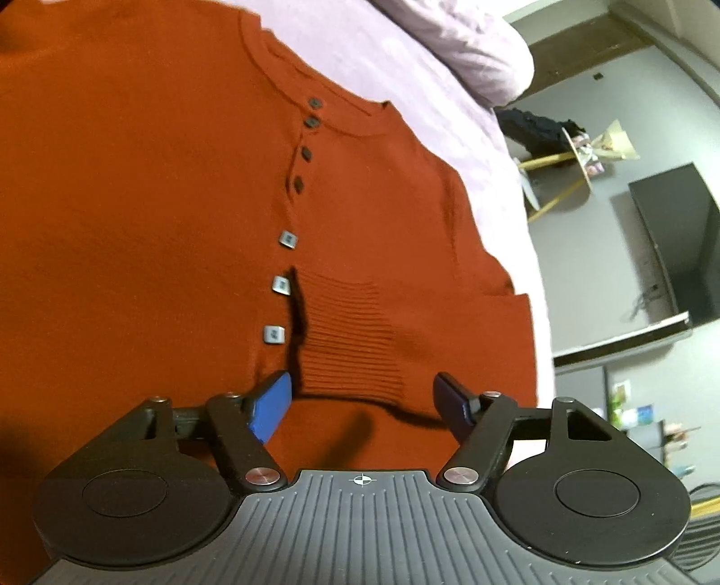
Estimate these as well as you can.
The lilac bedspread at pixel <405, 77> is at a depth of 41.6 cm.
The distance from the camera to the wooden stool at pixel <567, 171> is 181.5 cm.
As far as I can tell, the rust-orange knit cardigan at pixel <149, 216> is 12.4 cm from the camera.
The z-distance from the camera to the spot at <177, 155> is 14.1 cm.
The spot at <240, 574> has a depth from the camera of 3.5 cm.
The spot at <103, 282> has a depth from the camera of 10.3 cm.
Between the spot at <456, 297> and the spot at <149, 305>, the more distant from the lens is the spot at <456, 297>.
When the spot at <340, 53> and the spot at <557, 116> are compared by camera distance, the farther is the spot at <557, 116>.
